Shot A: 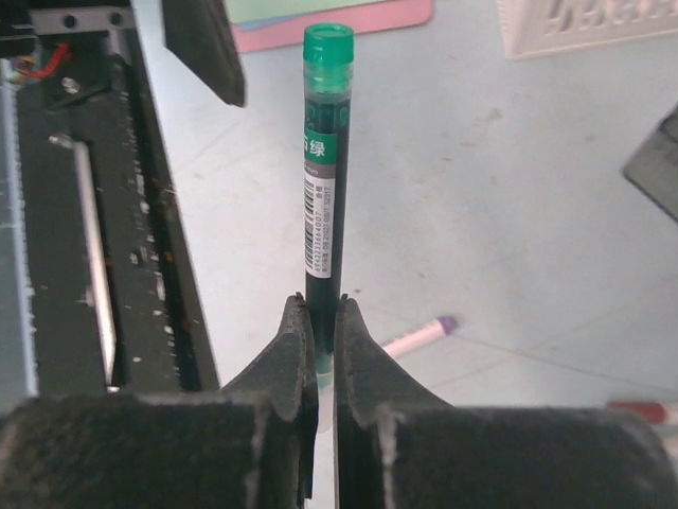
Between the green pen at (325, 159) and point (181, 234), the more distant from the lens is point (181, 234).
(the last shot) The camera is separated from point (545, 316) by 12.2 inches.
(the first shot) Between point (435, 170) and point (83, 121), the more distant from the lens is point (83, 121).
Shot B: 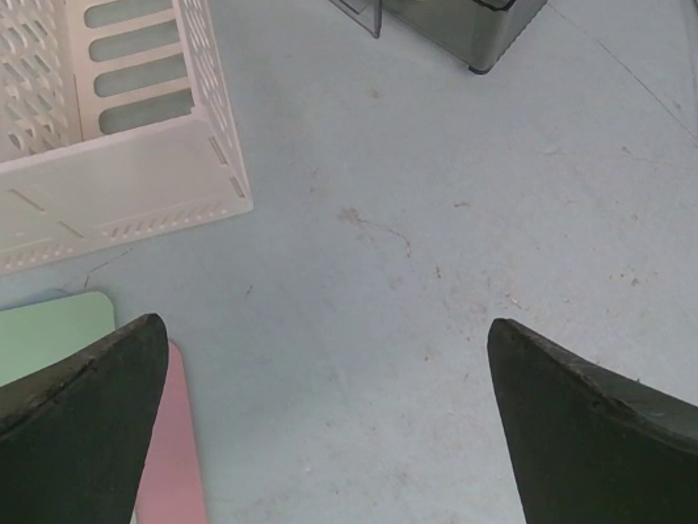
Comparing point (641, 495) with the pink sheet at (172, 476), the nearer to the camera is point (641, 495).
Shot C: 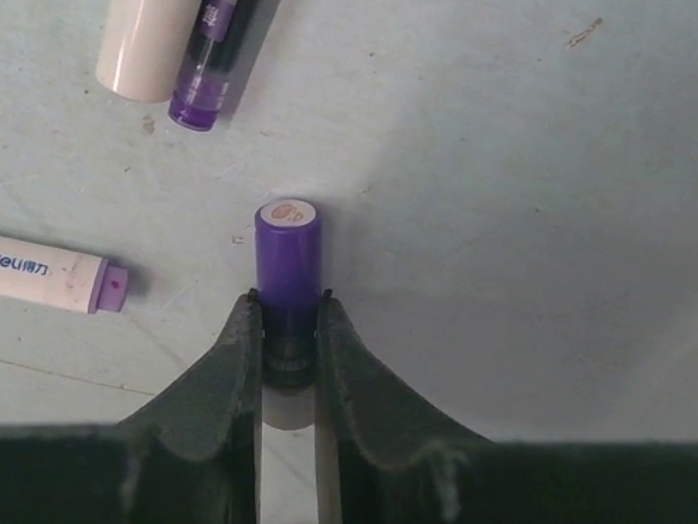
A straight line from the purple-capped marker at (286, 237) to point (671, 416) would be 5.4 inches long.
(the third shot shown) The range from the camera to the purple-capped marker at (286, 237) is 5.0 inches.
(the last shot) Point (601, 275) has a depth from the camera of 6.2 inches.
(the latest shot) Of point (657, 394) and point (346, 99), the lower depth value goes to point (346, 99).
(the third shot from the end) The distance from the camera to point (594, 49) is 14.1 inches.
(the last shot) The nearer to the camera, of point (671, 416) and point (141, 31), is point (141, 31).
